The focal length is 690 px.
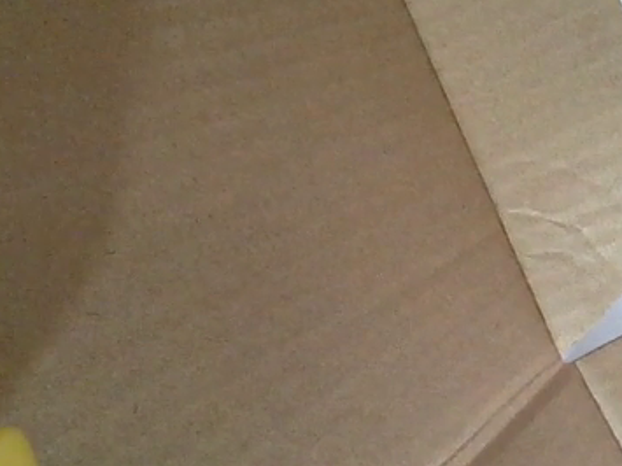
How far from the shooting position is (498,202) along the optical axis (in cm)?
18.5

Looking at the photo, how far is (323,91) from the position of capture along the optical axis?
158 millimetres

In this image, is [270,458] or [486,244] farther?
[486,244]

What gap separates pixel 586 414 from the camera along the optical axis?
0.184 meters

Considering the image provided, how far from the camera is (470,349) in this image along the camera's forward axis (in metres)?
0.166

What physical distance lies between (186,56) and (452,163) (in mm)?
74

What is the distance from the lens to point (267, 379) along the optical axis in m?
0.133

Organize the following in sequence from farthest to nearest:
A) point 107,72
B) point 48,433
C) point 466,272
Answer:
point 466,272, point 107,72, point 48,433

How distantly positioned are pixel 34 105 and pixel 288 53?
5.7 cm

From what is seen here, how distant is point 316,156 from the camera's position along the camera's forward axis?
0.152m

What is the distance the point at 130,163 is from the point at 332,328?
0.170 feet

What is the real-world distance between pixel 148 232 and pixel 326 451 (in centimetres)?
5.5

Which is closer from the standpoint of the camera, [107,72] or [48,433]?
[48,433]

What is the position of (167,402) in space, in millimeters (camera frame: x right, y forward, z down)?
(-25, 121, 29)

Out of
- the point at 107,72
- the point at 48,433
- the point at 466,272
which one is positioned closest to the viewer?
the point at 48,433

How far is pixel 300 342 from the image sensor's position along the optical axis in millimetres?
139

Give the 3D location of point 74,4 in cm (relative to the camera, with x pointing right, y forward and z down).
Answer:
(-4.2, 12.9, -4.1)

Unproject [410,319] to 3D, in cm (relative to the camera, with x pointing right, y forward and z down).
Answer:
(2.3, 15.7, 2.0)

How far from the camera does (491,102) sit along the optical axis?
0.620ft

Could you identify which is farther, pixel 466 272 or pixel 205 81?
pixel 466 272

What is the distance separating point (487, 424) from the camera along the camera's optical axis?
16.3cm

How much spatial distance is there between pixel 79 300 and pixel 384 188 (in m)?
0.075
